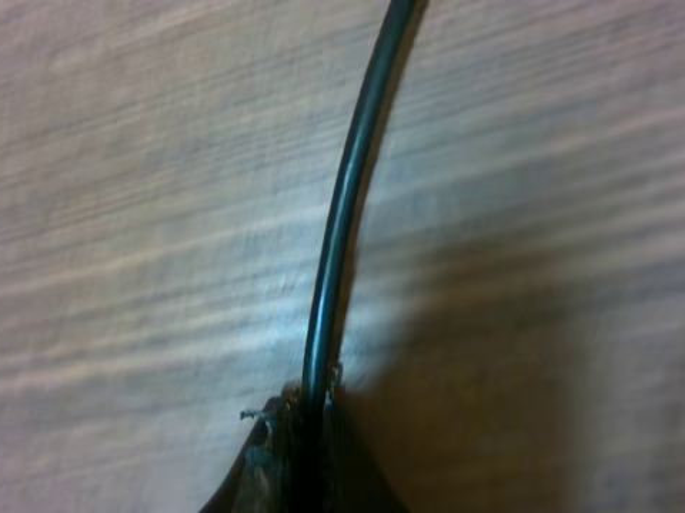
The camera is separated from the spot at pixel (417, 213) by 9.9 cm.
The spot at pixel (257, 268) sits 10.3 cm from the camera.
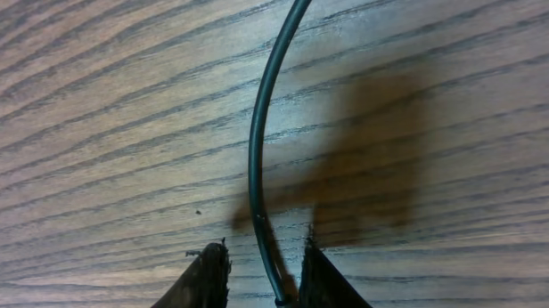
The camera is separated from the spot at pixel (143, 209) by 11.4 cm.
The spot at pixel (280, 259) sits 10.7 cm from the camera.
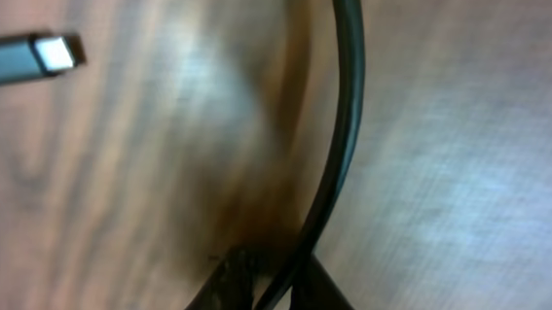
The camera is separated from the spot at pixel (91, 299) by 10.9 cm.
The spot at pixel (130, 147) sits 8.8 cm from the camera.
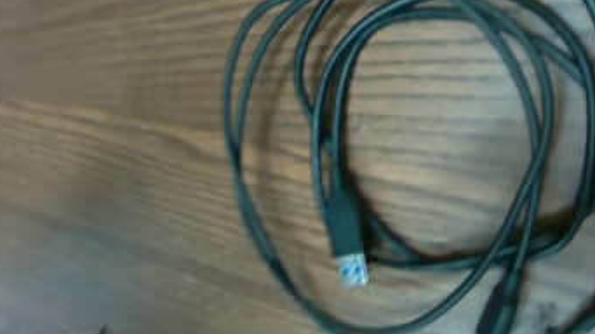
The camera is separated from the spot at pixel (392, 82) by 23.6 cm.
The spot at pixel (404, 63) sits 23.1 cm from the camera.
